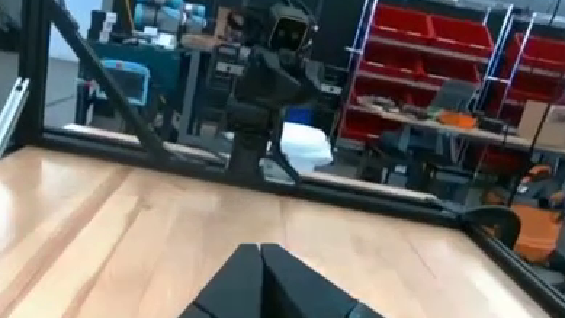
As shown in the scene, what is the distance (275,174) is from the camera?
779 millimetres

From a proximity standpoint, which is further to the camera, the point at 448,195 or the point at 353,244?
the point at 448,195

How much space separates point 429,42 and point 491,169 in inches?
45.19

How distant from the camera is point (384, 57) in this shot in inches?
157.81

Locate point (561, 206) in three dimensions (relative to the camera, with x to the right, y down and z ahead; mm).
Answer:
(1672, 298, 3118)

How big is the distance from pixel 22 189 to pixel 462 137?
3290mm

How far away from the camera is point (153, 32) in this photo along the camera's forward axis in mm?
2580

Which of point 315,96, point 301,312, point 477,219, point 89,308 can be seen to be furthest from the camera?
point 477,219

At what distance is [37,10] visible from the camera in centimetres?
65.3

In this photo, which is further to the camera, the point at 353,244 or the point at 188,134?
the point at 188,134

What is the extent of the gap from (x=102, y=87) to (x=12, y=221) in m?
0.291

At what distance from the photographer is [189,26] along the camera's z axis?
110.43 inches

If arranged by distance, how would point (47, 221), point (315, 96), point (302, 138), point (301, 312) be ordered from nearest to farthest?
point (301, 312)
point (47, 221)
point (315, 96)
point (302, 138)

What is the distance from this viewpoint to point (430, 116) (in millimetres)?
3209

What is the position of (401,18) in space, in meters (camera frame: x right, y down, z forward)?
(0.918, -1.110, 3.956)

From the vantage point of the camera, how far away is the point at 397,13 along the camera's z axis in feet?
12.974

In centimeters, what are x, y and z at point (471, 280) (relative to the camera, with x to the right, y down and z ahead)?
(22.9, 15.1, 61.1)

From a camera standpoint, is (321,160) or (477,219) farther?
(321,160)

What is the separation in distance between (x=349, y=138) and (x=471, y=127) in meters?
1.006

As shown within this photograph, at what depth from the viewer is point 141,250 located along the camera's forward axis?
0.475 m

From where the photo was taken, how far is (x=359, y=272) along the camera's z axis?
0.556m

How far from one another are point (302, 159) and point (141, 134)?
1718 mm

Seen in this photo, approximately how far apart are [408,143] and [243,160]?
2.784 metres
